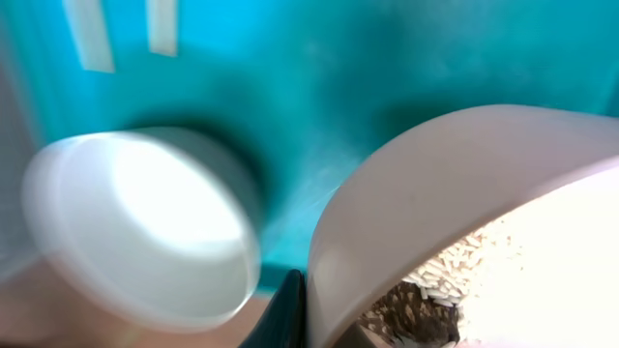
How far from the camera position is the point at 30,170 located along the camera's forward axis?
0.200 m

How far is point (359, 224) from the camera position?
71 millimetres

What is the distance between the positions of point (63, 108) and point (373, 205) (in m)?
0.207

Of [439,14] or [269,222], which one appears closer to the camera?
[439,14]

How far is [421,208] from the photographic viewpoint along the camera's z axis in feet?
0.200

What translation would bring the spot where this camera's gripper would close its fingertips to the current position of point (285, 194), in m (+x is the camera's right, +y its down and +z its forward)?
(-0.013, -0.021, 0.097)

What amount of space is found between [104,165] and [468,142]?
0.622ft

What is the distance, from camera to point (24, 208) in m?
0.200

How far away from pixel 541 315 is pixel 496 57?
0.346 feet

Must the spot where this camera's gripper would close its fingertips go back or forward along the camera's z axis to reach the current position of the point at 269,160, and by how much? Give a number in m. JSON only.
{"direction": "forward", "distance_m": 0.089}

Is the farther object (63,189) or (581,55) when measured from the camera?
(63,189)

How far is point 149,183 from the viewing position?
203 millimetres

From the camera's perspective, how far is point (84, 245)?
0.610ft

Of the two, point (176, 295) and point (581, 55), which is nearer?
point (581, 55)

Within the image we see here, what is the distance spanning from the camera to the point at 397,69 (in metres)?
0.149

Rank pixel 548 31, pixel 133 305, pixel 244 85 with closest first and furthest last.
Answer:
pixel 548 31 < pixel 244 85 < pixel 133 305

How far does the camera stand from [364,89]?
0.156m

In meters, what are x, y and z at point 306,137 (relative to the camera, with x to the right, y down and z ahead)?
(0.000, -0.019, 0.173)

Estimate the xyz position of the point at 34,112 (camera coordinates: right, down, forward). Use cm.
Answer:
(-16.9, -3.7, 19.2)

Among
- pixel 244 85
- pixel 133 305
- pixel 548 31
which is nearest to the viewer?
pixel 548 31

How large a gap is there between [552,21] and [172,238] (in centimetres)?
24.0

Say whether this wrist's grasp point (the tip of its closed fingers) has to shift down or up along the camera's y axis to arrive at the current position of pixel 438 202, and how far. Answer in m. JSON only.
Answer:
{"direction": "up", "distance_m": 0.029}

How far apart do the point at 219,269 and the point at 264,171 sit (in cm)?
7.3

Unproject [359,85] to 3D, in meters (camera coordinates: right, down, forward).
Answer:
(0.026, -0.043, 0.155)

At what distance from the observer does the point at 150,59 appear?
171 millimetres

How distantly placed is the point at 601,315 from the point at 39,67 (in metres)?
0.283

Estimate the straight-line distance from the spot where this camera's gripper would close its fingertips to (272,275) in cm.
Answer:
12.8
